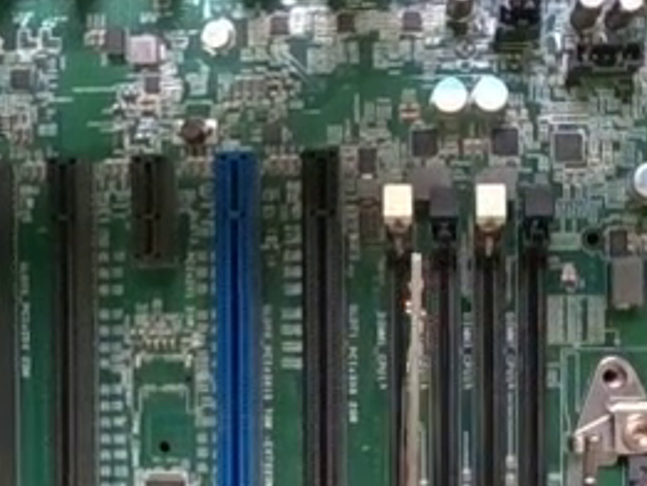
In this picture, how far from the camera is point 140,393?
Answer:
23.8 centimetres.
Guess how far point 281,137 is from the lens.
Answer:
24.1 centimetres.
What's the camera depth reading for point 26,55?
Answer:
24.9 centimetres.
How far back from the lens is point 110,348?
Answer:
24.0 centimetres.
